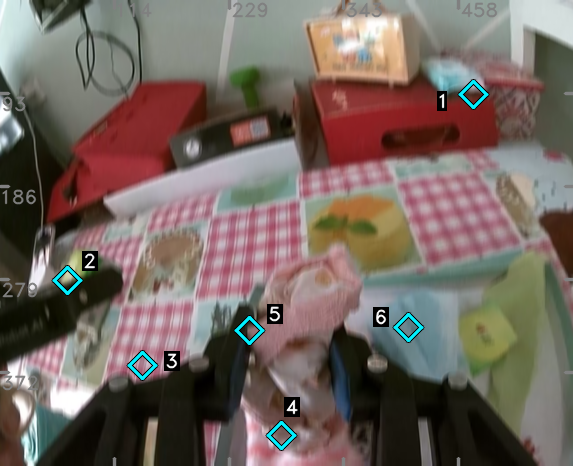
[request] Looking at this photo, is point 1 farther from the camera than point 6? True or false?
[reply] True.
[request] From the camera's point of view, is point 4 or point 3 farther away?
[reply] point 3
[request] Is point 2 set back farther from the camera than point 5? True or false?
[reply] True.
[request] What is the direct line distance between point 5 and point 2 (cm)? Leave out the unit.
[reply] 14.4
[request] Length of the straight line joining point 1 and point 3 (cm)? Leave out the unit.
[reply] 65.9
